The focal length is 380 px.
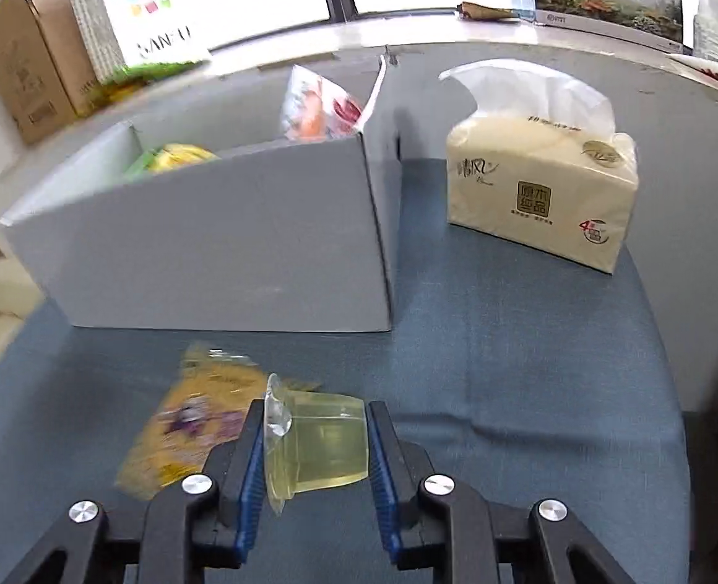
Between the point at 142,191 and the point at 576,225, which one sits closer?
the point at 142,191

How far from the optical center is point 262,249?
7.41 inches

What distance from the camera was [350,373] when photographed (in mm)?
204

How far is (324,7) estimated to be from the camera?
73.8cm

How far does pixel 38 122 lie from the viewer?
1.888 ft

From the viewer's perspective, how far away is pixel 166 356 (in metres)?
0.23

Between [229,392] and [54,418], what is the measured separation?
162mm

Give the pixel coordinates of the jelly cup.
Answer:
(321, 446)

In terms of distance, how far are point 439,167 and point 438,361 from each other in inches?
9.18

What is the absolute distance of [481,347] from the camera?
0.669 ft

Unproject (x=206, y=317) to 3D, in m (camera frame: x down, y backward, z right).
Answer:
(0.016, -0.234, -0.099)

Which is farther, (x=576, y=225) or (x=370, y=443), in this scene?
(x=576, y=225)

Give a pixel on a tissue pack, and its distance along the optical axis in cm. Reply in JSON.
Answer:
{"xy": [537, 190], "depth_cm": 22.3}

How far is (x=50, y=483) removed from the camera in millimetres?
162

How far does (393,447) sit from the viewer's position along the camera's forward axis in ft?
0.31

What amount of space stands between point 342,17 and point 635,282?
84.7 cm

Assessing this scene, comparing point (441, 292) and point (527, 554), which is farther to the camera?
point (441, 292)

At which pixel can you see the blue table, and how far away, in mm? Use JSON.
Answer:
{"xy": [537, 382], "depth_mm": 182}

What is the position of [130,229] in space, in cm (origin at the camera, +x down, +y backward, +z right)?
(-3.8, -18.6, -12.8)

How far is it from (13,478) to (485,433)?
0.31m
